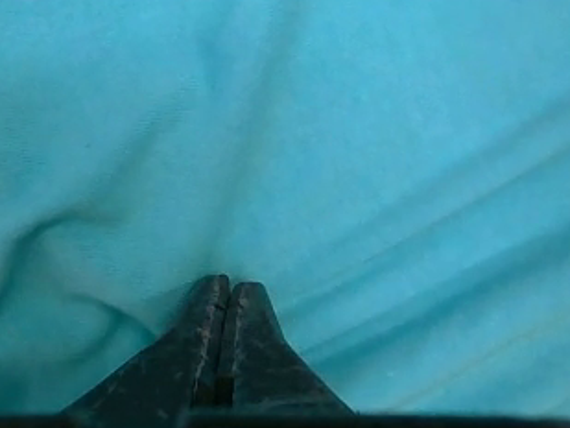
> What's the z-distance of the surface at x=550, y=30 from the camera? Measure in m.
0.154 m
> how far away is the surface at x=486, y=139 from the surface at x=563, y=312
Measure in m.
0.045 m
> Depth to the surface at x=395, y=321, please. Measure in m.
0.158 m
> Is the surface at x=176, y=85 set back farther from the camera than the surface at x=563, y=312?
nope
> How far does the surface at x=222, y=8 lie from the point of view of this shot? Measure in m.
0.137 m
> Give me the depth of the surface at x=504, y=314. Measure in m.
0.161 m
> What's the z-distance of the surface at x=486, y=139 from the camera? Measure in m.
0.154 m
